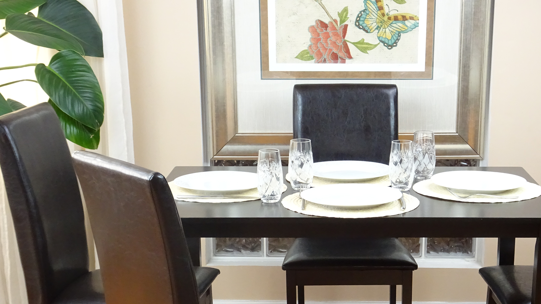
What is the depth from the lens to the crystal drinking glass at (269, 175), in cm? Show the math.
Opposite edges: (269, 148), (270, 202)
Physical size across the line of sight ≈ 14.8 cm
Apparent size = √((270 − 269)² + (202 − 148)²) = 54 px
Focal length ≈ 990 px
Depth = focal length × physical size ÷ apparent size = 990 × 14.8 ÷ 54 = 271.3 cm
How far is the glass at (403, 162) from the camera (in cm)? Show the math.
Opposite edges: (403, 139), (401, 191)
Physical size across the line of sight ≈ 14.5 cm
Apparent size = √((403 − 401)² + (191 − 139)²) = 52 px
Depth = focal length × physical size ÷ apparent size = 990 × 14.5 ÷ 52 = 276.1 cm
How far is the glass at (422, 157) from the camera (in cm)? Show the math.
Opposite edges: (423, 130), (426, 178)
Physical size across the line of sight ≈ 14.5 cm
Apparent size = √((426 − 423)² + (178 − 130)²) = 48 px
Depth = focal length × physical size ÷ apparent size = 990 × 14.5 ÷ 48 = 299.1 cm
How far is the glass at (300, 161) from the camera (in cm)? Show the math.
Opposite edges: (301, 138), (300, 191)
Physical size across the line of sight ≈ 15.1 cm
Apparent size = √((301 − 300)² + (191 − 138)²) = 53 px
Depth = focal length × physical size ÷ apparent size = 990 × 15.1 ÷ 53 = 282.1 cm
